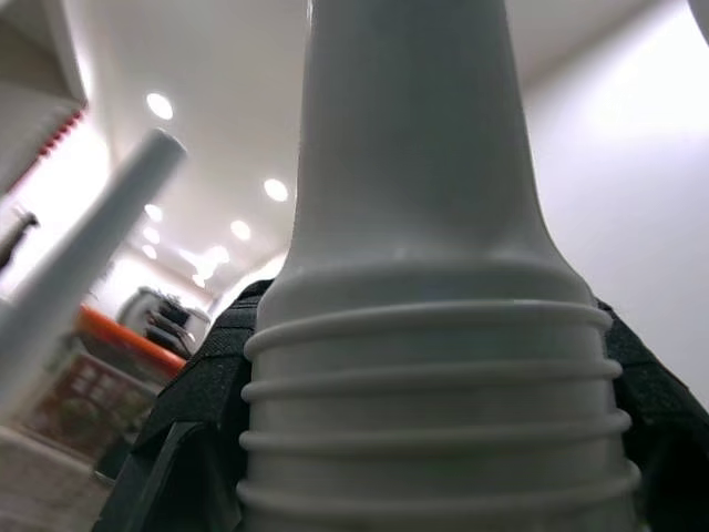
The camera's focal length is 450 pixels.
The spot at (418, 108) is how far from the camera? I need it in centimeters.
6.2 centimeters
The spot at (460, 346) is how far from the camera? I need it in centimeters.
5.5 centimeters
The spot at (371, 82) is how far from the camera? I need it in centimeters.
6.4 centimeters
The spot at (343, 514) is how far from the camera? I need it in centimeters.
5.5 centimeters
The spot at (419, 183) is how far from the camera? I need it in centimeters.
6.0 centimeters
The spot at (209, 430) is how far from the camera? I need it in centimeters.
6.0 centimeters
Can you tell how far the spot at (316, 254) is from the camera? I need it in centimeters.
6.3 centimeters
